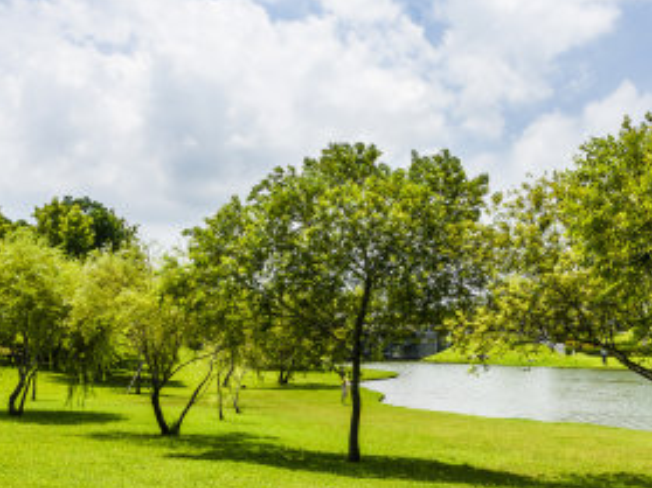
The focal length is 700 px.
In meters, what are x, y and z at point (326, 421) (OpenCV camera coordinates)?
(0.22, 12.42, 48.93)

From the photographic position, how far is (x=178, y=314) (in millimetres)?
34048

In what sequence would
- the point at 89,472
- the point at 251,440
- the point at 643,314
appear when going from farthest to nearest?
the point at 251,440
the point at 89,472
the point at 643,314

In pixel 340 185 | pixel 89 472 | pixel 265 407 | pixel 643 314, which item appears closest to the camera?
pixel 643 314

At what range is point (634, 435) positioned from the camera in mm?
41726

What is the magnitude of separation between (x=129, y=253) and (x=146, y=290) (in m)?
3.06

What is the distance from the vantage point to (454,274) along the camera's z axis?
27940 mm

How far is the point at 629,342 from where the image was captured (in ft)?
72.6

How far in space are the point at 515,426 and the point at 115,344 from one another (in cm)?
2621

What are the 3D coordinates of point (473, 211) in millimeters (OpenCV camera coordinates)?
(6117, -1330, 28147)

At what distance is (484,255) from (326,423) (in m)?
24.4

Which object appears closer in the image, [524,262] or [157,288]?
[524,262]

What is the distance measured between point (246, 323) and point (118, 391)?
44426mm

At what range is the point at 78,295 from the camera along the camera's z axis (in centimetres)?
3579

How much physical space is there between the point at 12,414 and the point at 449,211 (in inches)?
1147

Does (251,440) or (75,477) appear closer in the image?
(75,477)

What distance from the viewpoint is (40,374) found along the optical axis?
84345mm

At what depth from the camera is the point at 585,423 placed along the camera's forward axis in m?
49.2

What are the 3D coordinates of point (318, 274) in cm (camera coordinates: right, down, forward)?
(-14, 126, 2875)

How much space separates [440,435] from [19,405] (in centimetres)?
2517

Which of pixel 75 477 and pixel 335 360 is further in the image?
pixel 335 360

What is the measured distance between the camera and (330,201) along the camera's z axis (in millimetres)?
28089

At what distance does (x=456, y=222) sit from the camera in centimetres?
2788
